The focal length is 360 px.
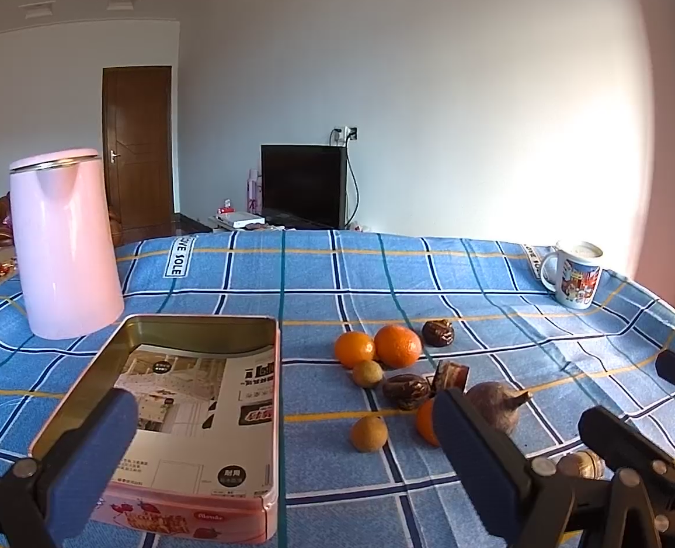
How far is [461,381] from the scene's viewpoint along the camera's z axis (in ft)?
0.921

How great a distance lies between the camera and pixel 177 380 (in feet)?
0.945

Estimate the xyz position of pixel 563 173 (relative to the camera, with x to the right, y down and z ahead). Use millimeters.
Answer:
(879, -384, 1129)

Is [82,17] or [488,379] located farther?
[82,17]

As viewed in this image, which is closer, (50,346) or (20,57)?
(50,346)

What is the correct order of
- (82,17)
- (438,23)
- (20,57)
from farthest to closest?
(82,17), (20,57), (438,23)

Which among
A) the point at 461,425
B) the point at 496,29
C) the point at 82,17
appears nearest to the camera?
the point at 461,425

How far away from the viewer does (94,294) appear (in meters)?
0.346

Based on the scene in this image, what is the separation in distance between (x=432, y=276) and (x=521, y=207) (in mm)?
996

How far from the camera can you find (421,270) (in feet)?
1.794

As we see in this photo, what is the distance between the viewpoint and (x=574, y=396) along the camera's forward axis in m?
0.292

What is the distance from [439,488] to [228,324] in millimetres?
231

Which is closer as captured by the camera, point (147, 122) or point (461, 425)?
point (461, 425)

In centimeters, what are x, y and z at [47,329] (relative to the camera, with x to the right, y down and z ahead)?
(-33.4, 6.3, 31.1)

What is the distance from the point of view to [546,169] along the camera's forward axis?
1.178 meters

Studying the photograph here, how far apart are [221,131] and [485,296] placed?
308.9cm

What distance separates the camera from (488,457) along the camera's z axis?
0.072 meters

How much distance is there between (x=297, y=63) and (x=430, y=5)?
104.2cm

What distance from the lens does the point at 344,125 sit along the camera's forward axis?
1873mm

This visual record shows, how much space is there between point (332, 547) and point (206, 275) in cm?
40.4

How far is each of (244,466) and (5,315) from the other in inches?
15.01

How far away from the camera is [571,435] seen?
0.802 ft

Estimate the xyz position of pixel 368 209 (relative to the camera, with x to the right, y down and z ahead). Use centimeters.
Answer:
(17.0, -34.0, 187.9)
